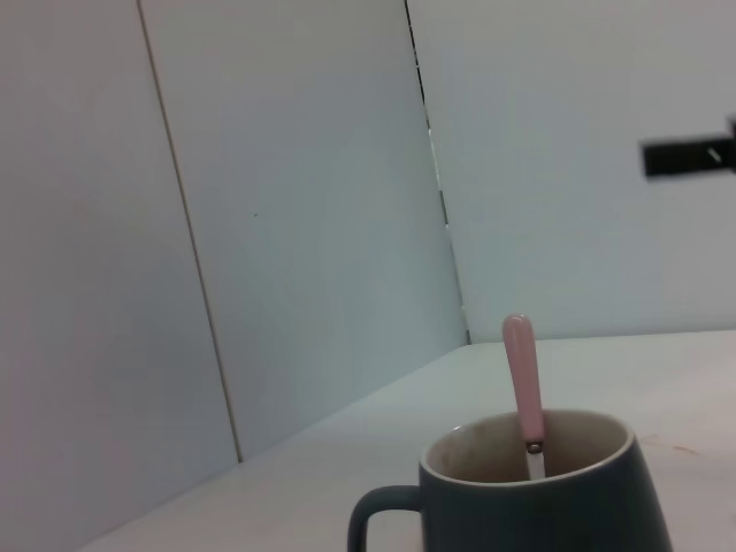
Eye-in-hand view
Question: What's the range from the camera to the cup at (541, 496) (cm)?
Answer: 21.6 centimeters.

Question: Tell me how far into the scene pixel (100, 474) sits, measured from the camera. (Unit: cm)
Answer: 51.8 centimeters.

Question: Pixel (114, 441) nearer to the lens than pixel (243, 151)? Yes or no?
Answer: Yes.

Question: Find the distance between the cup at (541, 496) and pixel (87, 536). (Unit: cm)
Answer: 40.3 centimeters.

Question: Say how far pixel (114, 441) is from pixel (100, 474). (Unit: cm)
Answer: 2.5 centimeters.

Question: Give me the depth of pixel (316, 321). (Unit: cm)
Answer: 70.7 centimeters.

